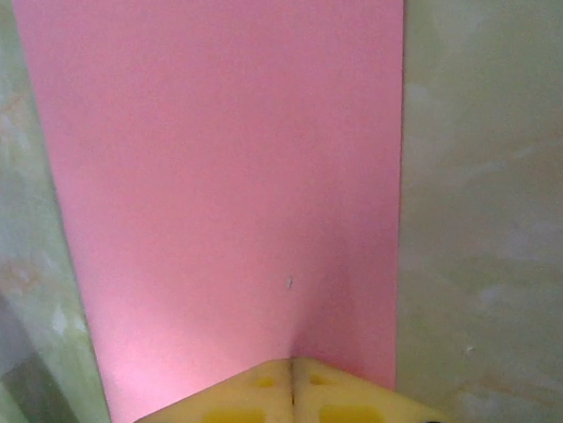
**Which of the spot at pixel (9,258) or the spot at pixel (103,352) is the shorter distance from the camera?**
The spot at pixel (103,352)

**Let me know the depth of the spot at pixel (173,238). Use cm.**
10.6 centimetres

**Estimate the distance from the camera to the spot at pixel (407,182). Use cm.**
6.9 centimetres

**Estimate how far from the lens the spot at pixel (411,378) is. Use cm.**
7.9 centimetres

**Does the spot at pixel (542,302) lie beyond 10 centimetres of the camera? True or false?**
False

